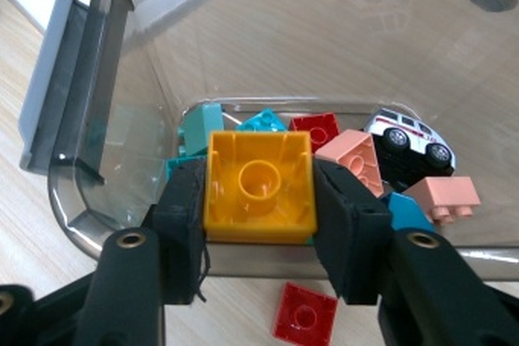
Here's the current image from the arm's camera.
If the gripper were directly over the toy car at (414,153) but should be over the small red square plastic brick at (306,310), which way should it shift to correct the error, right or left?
Left.

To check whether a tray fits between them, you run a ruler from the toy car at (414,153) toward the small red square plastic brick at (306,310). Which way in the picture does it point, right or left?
Left.

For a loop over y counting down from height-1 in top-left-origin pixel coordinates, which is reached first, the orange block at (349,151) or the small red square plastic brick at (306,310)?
The small red square plastic brick.

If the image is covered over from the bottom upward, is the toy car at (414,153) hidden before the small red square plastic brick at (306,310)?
No.

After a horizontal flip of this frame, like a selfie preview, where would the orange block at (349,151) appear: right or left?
Left.

